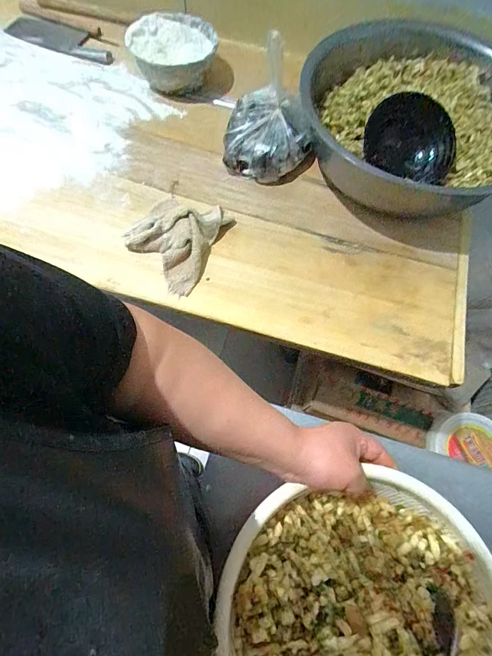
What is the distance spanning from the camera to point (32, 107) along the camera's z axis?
0.91 meters

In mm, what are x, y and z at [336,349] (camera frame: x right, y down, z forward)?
(168, 39, 639)

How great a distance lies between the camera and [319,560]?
335mm

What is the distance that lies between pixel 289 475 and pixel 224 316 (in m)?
0.37

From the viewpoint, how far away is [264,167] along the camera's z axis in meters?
0.74

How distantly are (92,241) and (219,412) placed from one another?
0.60 meters

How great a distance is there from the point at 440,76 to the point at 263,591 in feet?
3.20

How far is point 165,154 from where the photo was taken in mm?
836

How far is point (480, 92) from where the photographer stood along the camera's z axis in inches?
28.80

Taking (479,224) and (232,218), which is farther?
(479,224)

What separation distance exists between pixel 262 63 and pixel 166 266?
558 mm

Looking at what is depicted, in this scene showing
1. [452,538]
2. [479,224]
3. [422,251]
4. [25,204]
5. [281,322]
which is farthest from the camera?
[479,224]

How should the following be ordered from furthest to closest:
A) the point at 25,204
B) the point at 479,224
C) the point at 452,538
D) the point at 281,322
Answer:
1. the point at 479,224
2. the point at 25,204
3. the point at 281,322
4. the point at 452,538

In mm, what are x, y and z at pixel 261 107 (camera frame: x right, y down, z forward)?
(32, -456, 714)

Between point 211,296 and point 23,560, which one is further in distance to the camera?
point 211,296

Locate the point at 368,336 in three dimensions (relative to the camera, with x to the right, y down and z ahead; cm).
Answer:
(23.0, 1.6, 64.8)

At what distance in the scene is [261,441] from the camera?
324 millimetres

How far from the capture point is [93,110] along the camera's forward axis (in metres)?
0.92

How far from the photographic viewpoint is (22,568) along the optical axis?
259 mm

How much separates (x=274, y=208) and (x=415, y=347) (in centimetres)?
40.2

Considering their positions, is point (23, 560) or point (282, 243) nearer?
point (23, 560)

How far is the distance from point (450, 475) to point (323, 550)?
261mm

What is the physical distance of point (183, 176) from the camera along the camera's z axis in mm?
804
